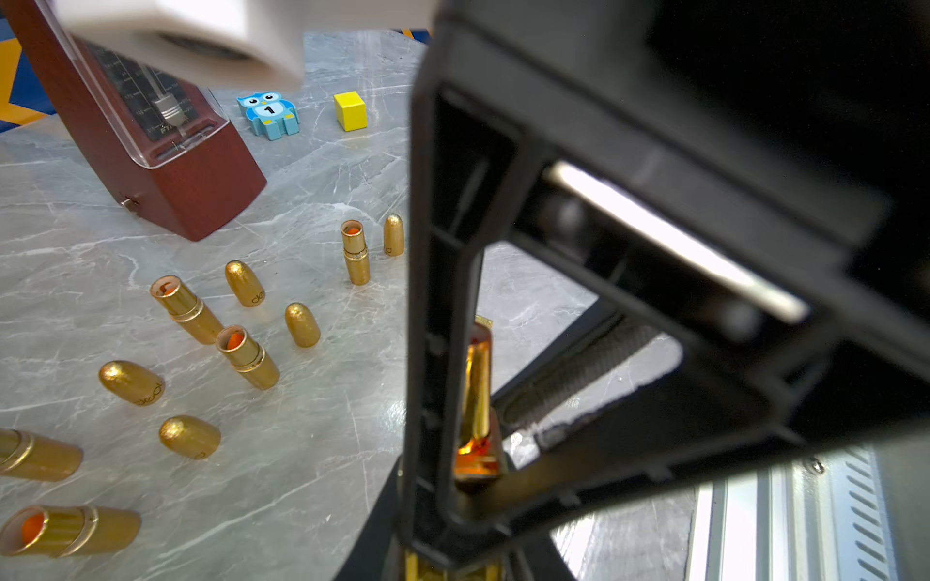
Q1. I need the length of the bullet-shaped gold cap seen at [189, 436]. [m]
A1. 0.036 m.

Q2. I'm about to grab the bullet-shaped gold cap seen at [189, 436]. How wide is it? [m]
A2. 0.022 m.

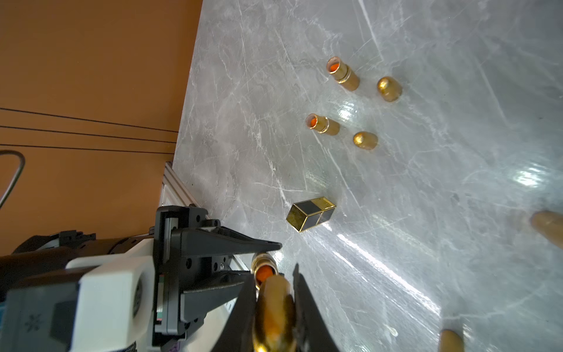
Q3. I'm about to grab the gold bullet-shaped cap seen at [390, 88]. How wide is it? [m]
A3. 0.020 m.

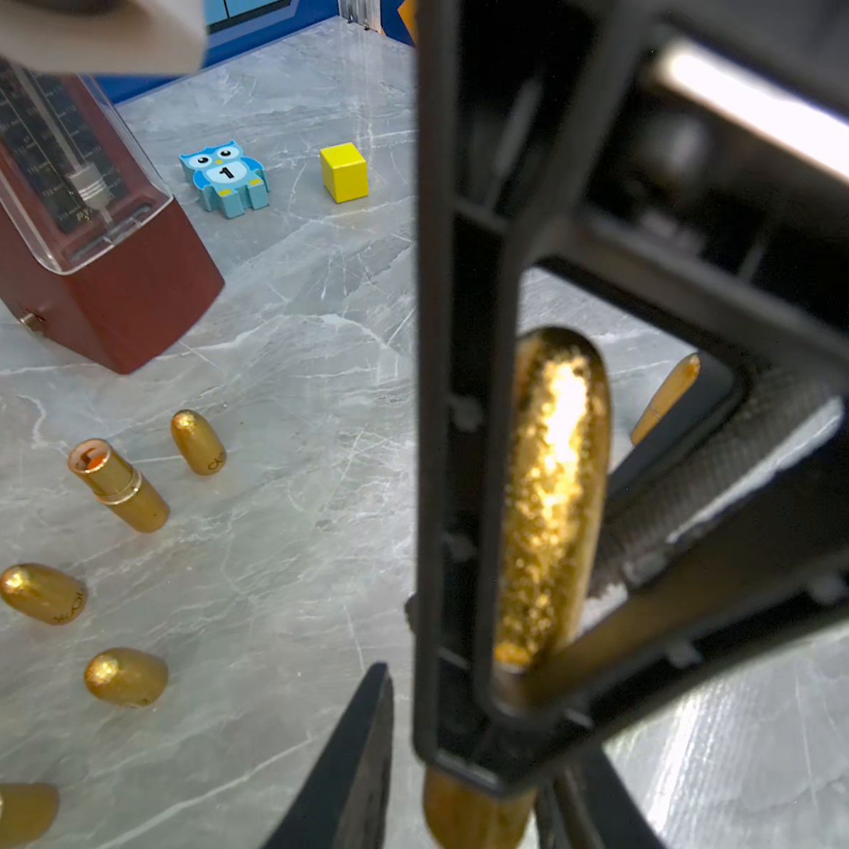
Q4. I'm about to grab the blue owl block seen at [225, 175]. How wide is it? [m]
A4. 0.051 m.

